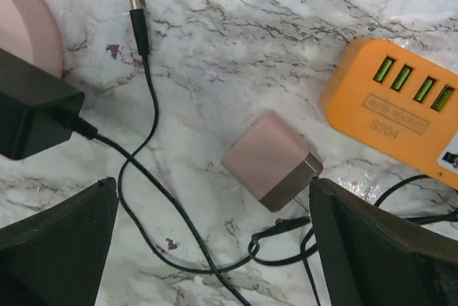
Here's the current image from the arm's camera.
> If a laser pointer held at the black block at <4, 95> put its dot on the small pink cube at <271, 160>, in which direction across the image was it shining, right or left?
right
> Sweeping sideways from the photo's centre, which direction gets you to the edge without ever passing the black block at <4, 95>, left or right?
right
> In a coordinate system for this image where y increases upward, would the black block at <4, 95> get a higher y value than the small pink cube at <271, 160>?
yes
